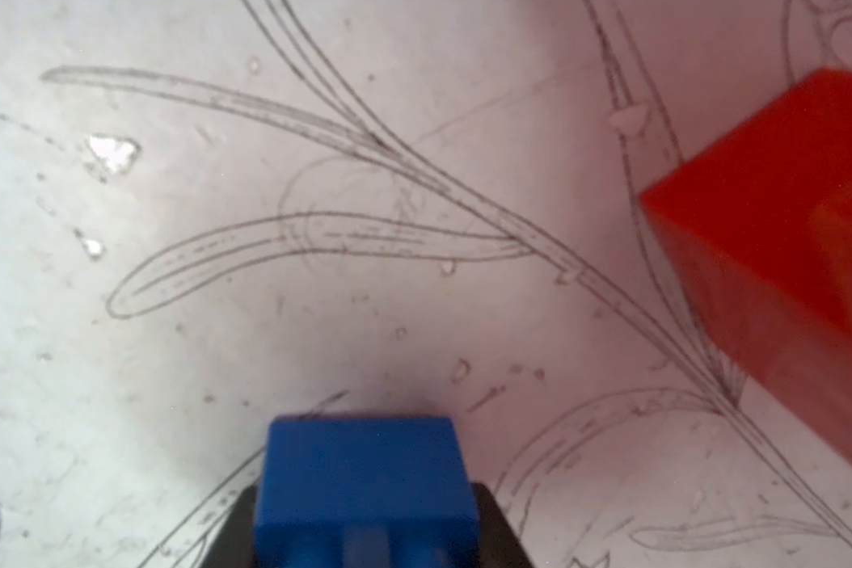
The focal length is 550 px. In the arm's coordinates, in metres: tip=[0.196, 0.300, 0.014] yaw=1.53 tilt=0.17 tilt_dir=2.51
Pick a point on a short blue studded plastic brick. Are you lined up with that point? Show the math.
Short blue studded plastic brick: pixel (364, 481)
Spot straight below the gripper: (366, 520)
Offset right in the picture ~ -0.002 m
Offset up in the picture ~ 0.015 m
Picture right, in the arm's axes = (cos(yaw), sin(yaw)) = (cos(1.53), sin(1.53)) = (0.041, 0.999)
Picture up, in the arm's axes = (-sin(yaw), cos(yaw)) = (-0.999, 0.041)
Move = offset right * picture right + offset up * picture up = -0.002 * (0.041, 0.999) + 0.015 * (-0.999, 0.041) = (-0.015, -0.001) m
Target = tip + move = (0.196, 0.300) + (-0.015, -0.001) = (0.181, 0.299) m
Length of the move = sqrt((-0.015)**2 + (-0.001)**2) = 0.015 m
Lined up (within 0.02 m)? 0.015 < 0.02, so yes
